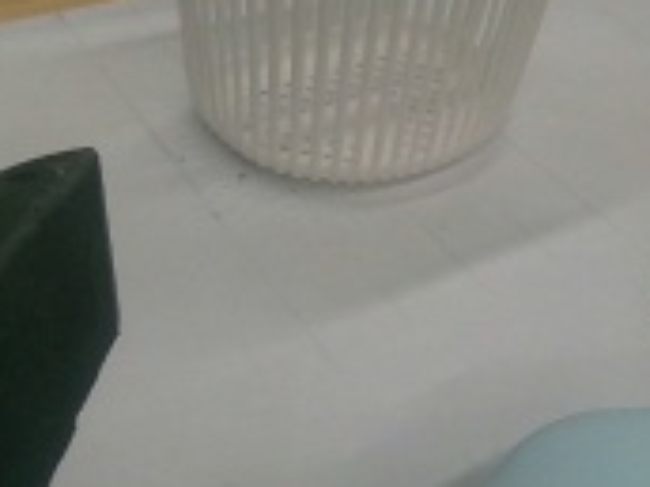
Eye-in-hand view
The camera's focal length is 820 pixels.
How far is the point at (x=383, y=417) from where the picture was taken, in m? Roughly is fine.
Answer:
0.22 m.
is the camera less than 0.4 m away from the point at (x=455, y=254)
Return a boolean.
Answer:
True
